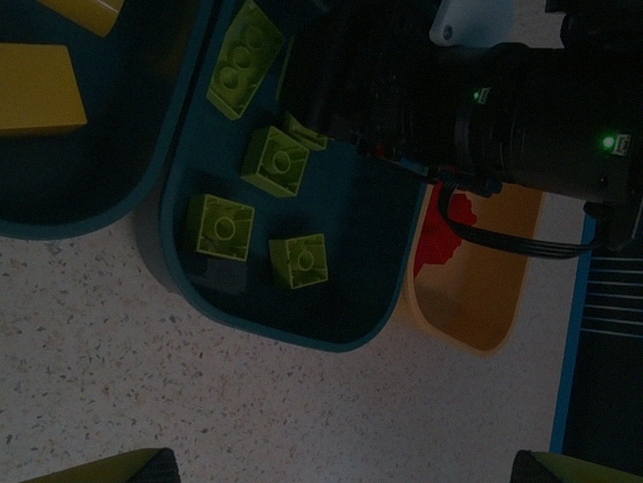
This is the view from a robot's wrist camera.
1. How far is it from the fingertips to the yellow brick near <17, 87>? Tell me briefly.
The distance separating the yellow brick near <17, 87> from the fingertips is 0.20 meters.
